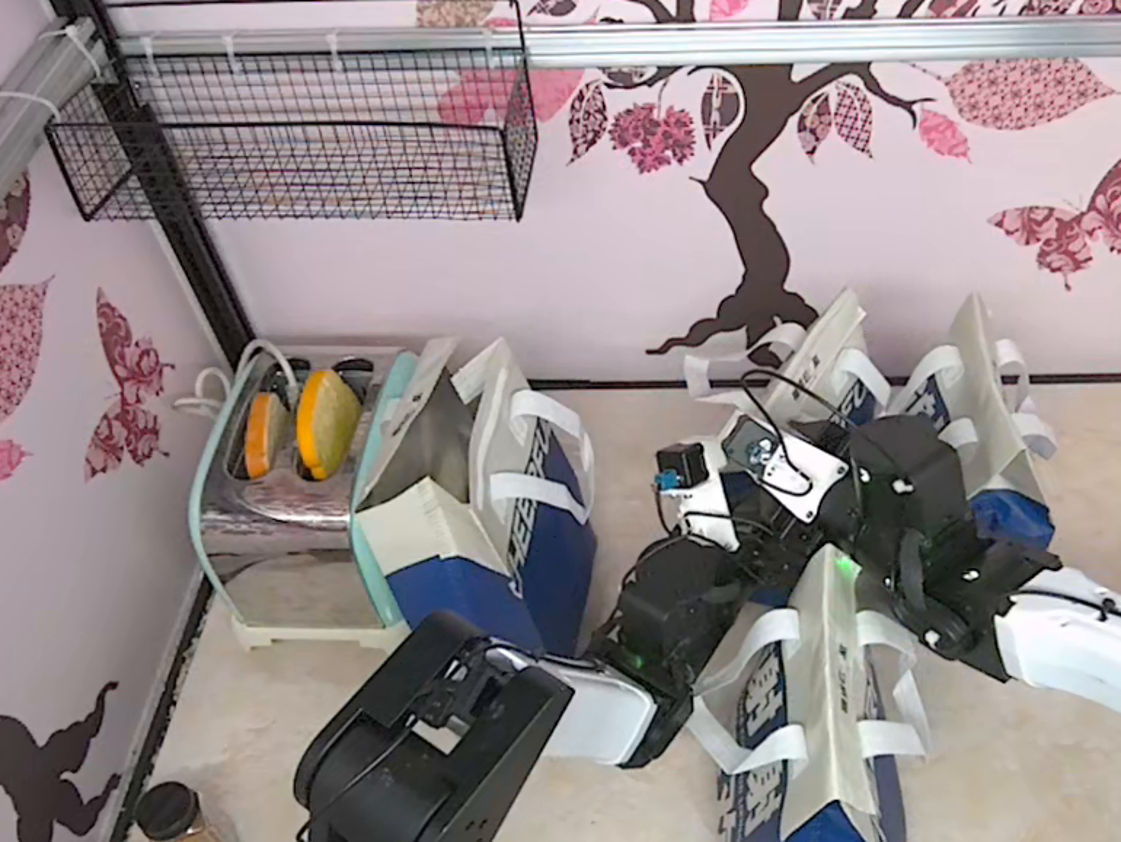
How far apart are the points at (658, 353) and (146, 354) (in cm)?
53.6
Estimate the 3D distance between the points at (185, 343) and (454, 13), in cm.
46.3
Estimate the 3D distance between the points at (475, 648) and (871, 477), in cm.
26.1
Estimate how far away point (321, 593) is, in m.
0.956
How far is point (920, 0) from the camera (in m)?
0.938
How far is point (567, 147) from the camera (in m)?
1.053
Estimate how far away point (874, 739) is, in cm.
70.5
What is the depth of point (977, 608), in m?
0.637
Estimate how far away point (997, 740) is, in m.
0.954
